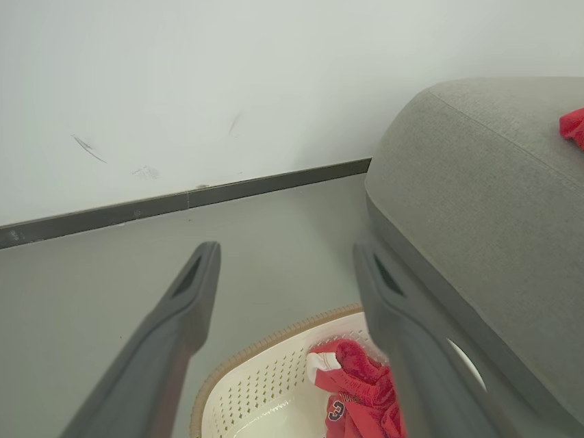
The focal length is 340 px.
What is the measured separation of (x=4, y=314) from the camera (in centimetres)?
48.4

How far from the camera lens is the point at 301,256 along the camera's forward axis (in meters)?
0.642

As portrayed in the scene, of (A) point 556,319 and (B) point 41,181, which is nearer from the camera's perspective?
(A) point 556,319

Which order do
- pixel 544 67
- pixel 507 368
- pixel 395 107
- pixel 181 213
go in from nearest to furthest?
pixel 507 368 → pixel 181 213 → pixel 395 107 → pixel 544 67

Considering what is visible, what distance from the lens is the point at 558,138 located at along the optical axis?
390 mm

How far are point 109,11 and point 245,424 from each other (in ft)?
1.812

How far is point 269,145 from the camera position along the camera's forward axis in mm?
686

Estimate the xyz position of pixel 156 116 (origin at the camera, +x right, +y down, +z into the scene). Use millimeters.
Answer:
(-220, -169, 538)

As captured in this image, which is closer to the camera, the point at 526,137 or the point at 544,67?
the point at 526,137

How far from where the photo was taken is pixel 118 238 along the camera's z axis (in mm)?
614

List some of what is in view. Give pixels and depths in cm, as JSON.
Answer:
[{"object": "basket", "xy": [259, 385], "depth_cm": 39.1}, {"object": "seat", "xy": [541, 240], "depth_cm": 38.1}]

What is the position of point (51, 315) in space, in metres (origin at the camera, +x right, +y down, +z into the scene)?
(-0.358, 0.143, 0.496)

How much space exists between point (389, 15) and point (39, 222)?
72.9cm

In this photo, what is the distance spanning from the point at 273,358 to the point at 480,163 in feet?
1.178

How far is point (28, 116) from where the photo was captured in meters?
0.454

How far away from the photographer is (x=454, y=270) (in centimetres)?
49.7

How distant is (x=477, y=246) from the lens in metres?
0.452

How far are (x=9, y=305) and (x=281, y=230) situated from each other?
1.509 ft
